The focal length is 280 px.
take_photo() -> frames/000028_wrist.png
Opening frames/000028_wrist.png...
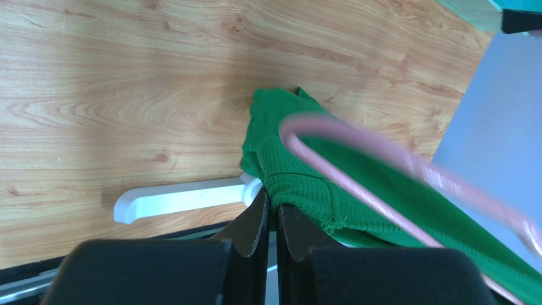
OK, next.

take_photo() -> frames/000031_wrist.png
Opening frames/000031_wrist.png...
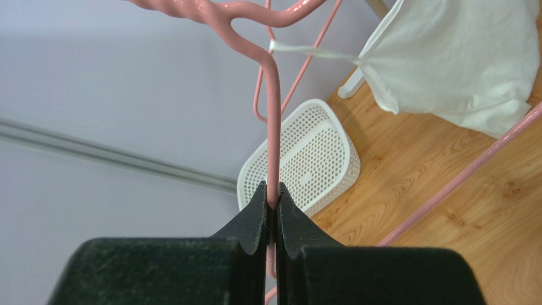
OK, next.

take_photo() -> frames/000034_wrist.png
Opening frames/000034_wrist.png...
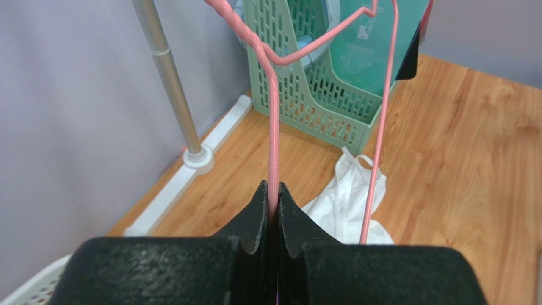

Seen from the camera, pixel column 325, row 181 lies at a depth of 52 centimeters.
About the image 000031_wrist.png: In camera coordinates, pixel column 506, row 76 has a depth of 39 centimeters.
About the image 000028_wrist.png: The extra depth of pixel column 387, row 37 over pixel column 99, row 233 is 13 centimeters.
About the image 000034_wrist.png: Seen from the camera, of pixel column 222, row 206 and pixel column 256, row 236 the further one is pixel column 222, row 206.
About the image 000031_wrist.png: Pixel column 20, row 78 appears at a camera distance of 47 centimeters.
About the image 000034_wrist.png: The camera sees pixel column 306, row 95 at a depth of 50 centimeters.
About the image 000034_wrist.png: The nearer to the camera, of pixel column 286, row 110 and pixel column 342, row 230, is pixel column 342, row 230.
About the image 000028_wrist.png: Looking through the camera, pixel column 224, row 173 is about 38 centimeters away.
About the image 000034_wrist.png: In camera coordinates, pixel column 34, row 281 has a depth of 34 centimeters.
